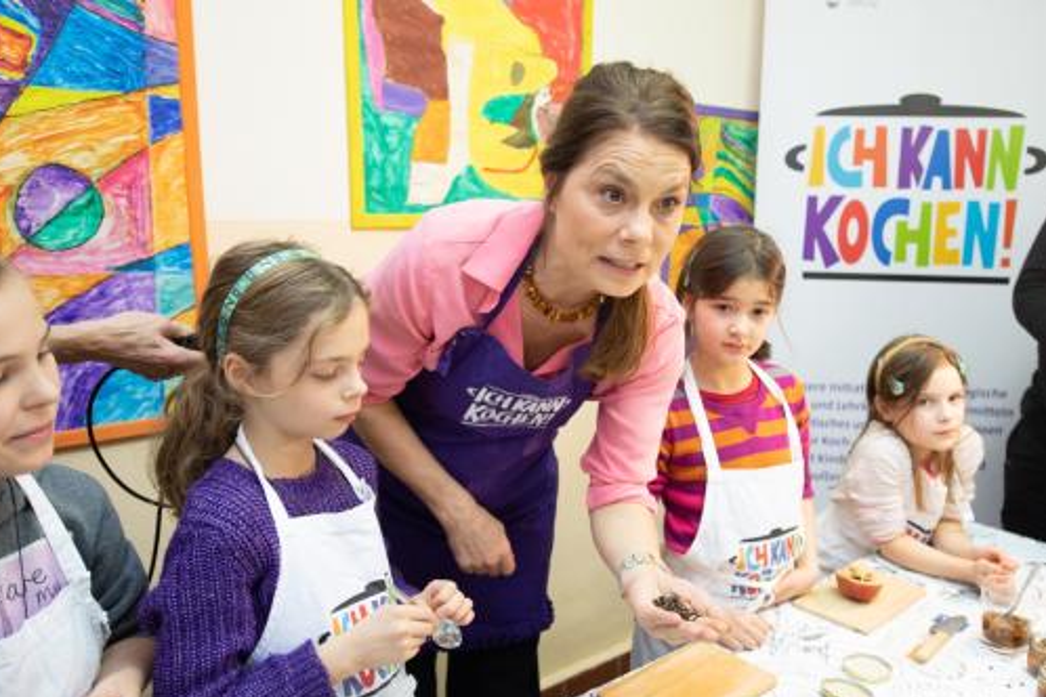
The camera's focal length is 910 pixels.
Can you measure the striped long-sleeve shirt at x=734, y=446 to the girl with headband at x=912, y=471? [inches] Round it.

14 in

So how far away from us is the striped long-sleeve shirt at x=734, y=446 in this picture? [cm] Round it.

143 cm

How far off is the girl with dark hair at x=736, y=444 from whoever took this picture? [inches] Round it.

56 in

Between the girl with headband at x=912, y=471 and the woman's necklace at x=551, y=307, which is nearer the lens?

the woman's necklace

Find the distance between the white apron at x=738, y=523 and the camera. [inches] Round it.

55 in

